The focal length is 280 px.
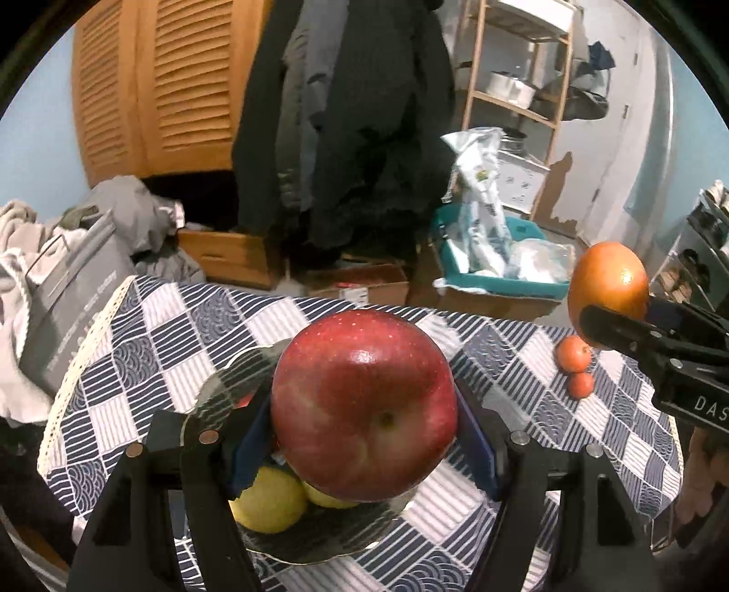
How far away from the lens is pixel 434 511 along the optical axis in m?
0.222

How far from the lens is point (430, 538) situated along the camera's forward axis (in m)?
0.201

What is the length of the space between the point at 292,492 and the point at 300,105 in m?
0.580

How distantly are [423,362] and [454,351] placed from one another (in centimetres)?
27.5

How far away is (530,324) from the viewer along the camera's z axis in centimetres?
40.1

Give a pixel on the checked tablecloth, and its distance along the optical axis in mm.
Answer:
[524,364], 369 mm

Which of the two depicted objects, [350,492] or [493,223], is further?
[493,223]

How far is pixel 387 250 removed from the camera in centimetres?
84.8

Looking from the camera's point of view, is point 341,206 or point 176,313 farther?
point 341,206

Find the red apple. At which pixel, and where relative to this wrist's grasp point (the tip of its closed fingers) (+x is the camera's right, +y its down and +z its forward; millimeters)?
(365, 405), offset (1, -5, -49)

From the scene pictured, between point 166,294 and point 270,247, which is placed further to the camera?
point 270,247

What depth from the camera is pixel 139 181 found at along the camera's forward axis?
53.5 centimetres

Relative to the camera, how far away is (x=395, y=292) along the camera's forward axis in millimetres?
767

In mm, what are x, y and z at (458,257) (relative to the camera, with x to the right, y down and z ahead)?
(218, -114, 607)

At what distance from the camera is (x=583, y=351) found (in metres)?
0.335

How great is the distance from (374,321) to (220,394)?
0.294 m

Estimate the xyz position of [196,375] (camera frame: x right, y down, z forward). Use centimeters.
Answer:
(-22.2, 9.1, 31.8)

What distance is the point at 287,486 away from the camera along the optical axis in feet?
0.680

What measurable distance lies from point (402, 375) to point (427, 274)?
1.965ft

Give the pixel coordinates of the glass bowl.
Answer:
(219, 387)
